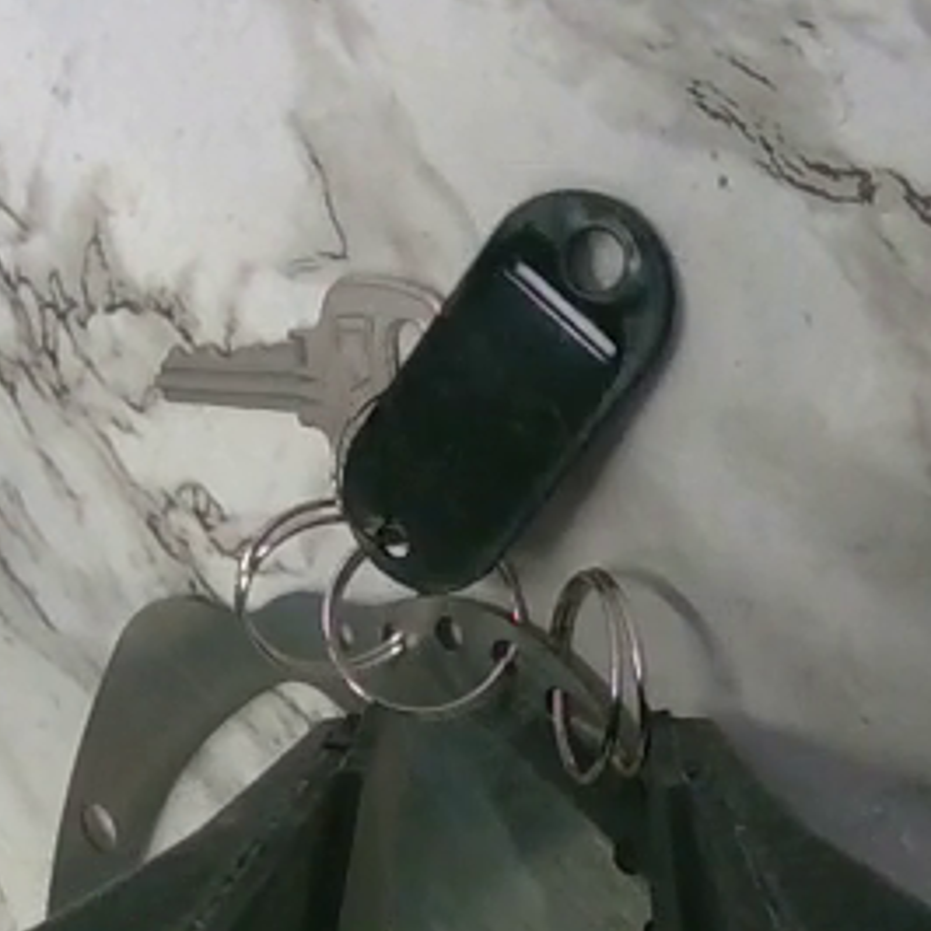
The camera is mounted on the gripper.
### Quick one: the black key tag or the silver key located at x=330, y=365, which is farther out from the camera?
Probably the silver key.

### How wide is the black key tag where the fingers would close on it?
Somewhere near 21 mm.

